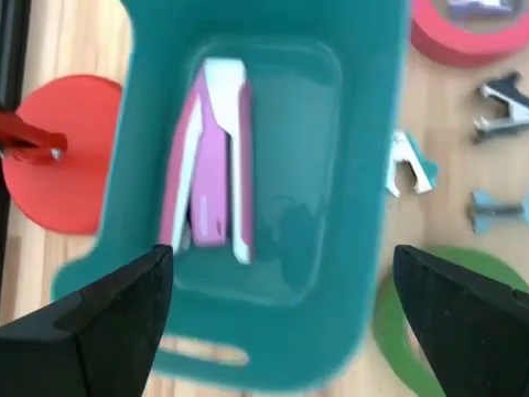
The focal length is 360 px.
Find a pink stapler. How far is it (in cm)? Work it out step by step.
Location: (214, 119)
Opposite edges: (205, 246), (214, 58)
Apparent size = sqrt((214 - 205)^2 + (246 - 58)^2) = 188 px
Physical size ≈ 15.5 cm
Distance from the camera = focal length * physical size / apparent size = 360 * 15.5 / 188 = 29.7 cm
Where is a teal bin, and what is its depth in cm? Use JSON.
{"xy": [282, 308], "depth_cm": 30.0}
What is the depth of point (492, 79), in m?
0.277
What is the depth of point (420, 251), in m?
0.098
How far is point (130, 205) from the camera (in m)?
0.284
